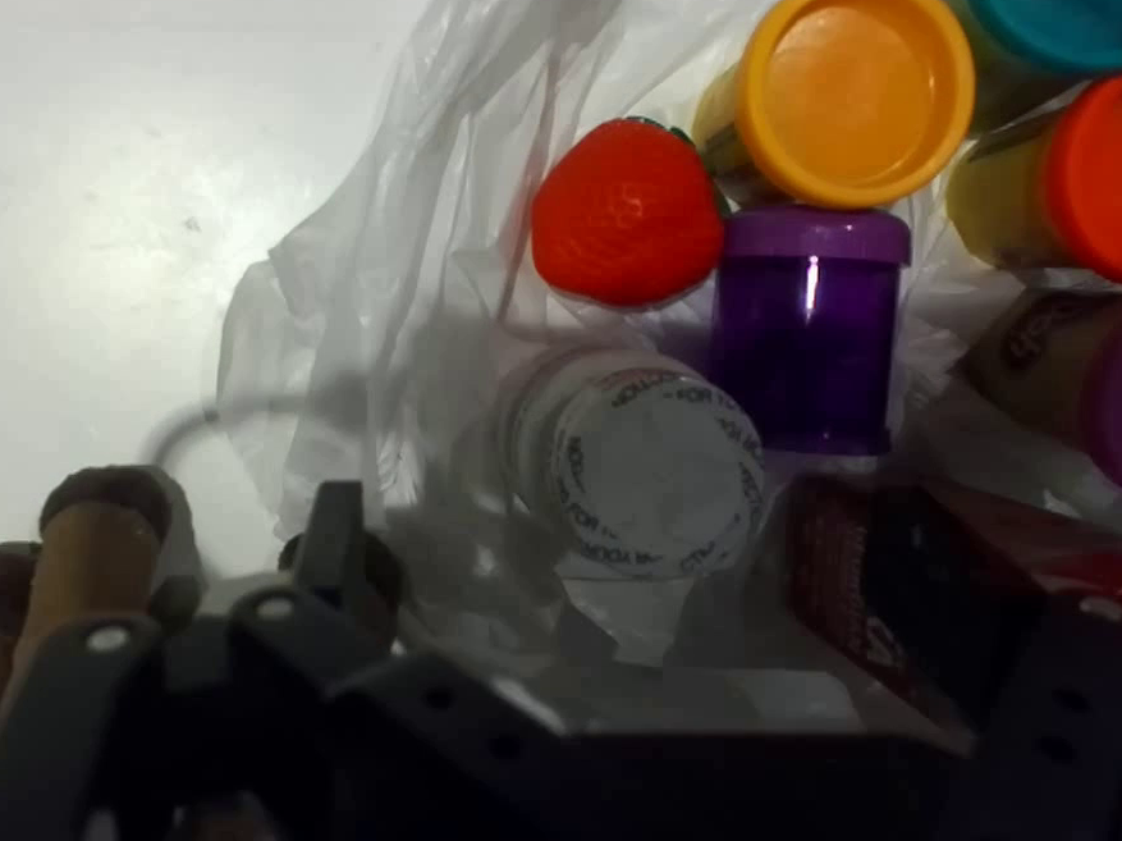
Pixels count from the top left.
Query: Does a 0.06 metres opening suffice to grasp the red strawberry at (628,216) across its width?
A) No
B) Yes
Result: B
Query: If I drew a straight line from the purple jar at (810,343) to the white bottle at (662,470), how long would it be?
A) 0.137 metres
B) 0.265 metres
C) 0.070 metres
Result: C
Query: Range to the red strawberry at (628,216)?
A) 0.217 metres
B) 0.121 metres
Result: A
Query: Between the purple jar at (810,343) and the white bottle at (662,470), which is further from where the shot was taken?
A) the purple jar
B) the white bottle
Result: A
